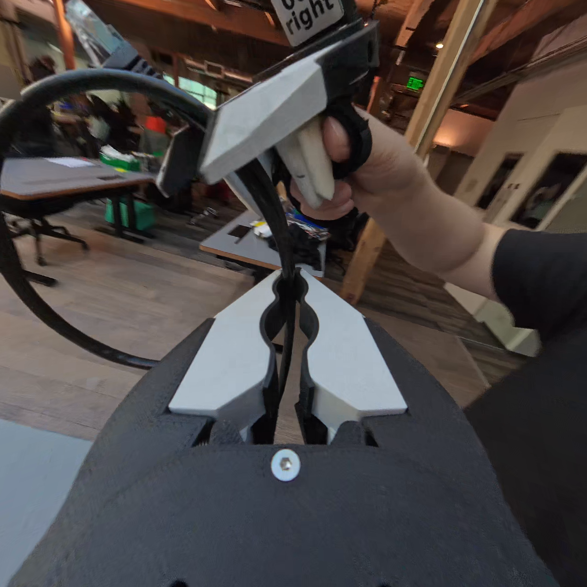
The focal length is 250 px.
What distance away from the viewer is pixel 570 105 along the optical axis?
2813 mm

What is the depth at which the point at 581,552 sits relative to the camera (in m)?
0.167

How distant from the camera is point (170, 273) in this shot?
2446mm

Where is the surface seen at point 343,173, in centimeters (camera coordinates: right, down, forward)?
(2.9, -7.0, 14.3)

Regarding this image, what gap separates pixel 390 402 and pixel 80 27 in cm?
22.3

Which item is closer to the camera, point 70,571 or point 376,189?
point 70,571

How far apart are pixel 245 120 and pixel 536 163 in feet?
14.292

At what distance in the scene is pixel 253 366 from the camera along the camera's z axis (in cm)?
7.6

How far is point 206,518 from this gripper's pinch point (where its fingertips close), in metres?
0.123

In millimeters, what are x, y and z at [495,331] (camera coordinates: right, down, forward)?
(2404, 450, 2936)

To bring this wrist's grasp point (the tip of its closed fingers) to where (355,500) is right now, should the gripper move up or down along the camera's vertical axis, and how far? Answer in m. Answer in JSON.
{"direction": "down", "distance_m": 0.052}

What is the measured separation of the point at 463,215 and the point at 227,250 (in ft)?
4.396

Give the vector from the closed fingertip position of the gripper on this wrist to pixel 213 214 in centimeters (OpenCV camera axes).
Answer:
(-129.2, -127.3, 384.4)

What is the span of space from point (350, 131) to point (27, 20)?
27.212 ft

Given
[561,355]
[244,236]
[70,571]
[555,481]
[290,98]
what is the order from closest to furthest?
[70,571] → [290,98] → [555,481] → [561,355] → [244,236]

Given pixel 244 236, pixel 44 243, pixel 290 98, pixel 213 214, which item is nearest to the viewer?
pixel 290 98

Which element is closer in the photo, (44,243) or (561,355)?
(561,355)

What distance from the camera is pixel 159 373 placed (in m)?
0.074

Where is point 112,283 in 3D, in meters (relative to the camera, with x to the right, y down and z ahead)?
(-1.550, -0.085, 2.111)

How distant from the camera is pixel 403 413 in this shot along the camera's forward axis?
63 millimetres

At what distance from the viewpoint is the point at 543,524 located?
18.4cm

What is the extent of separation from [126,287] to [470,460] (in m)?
2.528

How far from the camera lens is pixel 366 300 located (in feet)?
9.720

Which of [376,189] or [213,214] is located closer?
[376,189]

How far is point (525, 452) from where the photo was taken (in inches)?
8.24

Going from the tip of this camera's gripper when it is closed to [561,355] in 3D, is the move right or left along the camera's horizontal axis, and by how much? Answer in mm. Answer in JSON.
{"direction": "right", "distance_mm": 244}

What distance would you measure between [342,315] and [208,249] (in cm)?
148.7
